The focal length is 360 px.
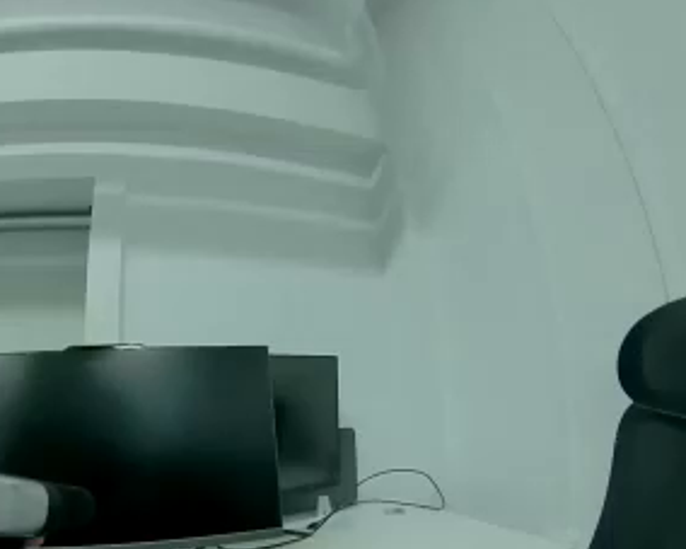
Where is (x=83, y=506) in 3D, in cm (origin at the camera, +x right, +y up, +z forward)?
(-15.7, -13.2, 15.4)

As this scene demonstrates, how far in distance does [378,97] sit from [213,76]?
0.690m

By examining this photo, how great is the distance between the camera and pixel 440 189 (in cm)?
134.5

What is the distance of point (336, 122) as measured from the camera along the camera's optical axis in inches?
56.77

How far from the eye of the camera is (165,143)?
119.6 cm

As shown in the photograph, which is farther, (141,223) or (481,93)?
(481,93)

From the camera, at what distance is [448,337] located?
4.019 feet

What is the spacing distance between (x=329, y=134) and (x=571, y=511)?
141.6cm

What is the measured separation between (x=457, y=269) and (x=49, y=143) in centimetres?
138.9

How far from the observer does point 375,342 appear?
1292mm

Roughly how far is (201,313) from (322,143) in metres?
0.798

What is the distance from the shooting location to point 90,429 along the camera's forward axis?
0.430 m

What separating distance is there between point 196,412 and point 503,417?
0.882 metres

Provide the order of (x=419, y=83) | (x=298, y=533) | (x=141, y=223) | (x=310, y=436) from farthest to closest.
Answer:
(x=419, y=83), (x=141, y=223), (x=310, y=436), (x=298, y=533)

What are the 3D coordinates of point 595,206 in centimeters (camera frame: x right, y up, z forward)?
(62.9, 20.0, 89.8)

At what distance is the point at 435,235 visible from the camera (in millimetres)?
1337

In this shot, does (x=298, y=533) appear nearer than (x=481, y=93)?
Yes

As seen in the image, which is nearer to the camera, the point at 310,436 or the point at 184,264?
the point at 310,436

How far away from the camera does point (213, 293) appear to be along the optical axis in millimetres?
1086

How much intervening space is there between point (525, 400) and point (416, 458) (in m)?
0.447

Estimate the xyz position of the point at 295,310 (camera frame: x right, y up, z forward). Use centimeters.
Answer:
(-15.1, -11.4, 119.5)

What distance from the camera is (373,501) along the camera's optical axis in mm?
1042

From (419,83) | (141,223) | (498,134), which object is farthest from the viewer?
(419,83)
